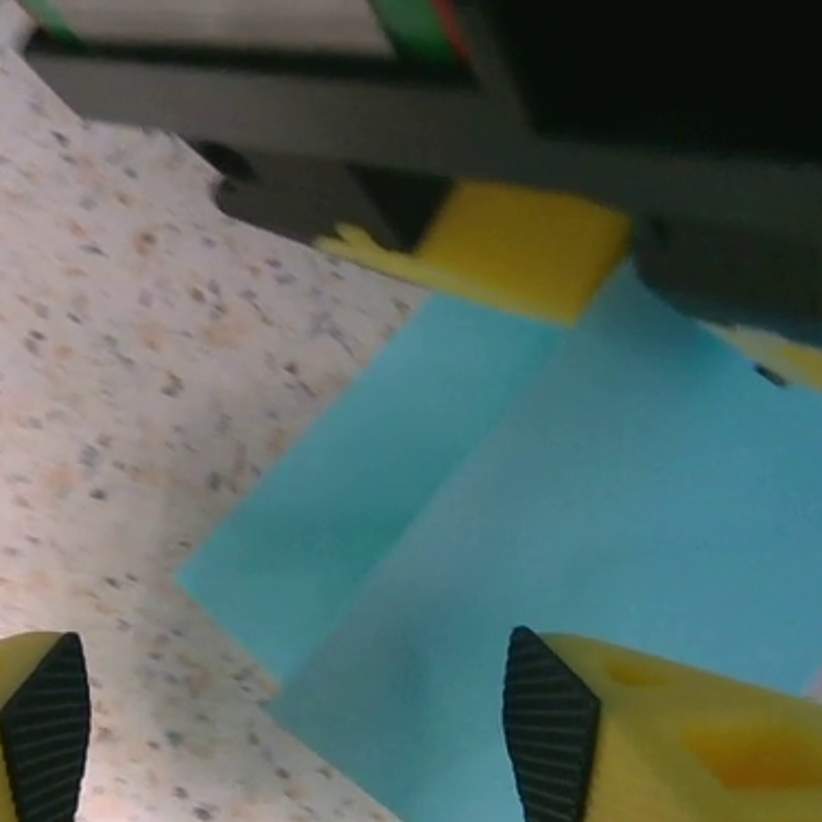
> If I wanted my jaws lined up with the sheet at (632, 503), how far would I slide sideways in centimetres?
Right 5.7cm.
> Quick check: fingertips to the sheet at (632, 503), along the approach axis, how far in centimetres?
About 5.0cm.
